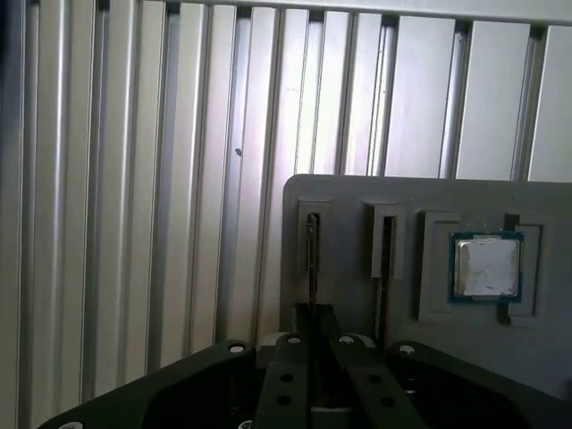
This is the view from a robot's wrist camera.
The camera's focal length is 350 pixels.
- Estimate the distance between the camera and the ribbed metal table at [135, 179].
- Roughly 20.2 cm.
- Depth estimate for the square metal-topped processor chip at [484, 264], please.
- Roughly 17.9 cm.
- What distance separates the ram at [313, 255] from the square metal-topped processor chip at [484, 264]?
- Roughly 8.8 cm.
- From where this photo was taken, how far away is the grey holder at [402, 191]?
- Roughly 18.9 cm.
- How far is it from the grey holder at [402, 191] over to the spot at [199, 111]?
- Roughly 12.0 cm.
- Check whether the distance from the camera to the spot at [441, 185] exceeds 40 cm. True or false?
- False.
- Give me the direct distance from the ribbed metal table at [135, 179] to the spot at [134, 125].
- Roughly 3.0 cm.
- I'd like to know the distance between the spot at [222, 81] and the spot at [171, 325].
- Roughly 14.4 cm.
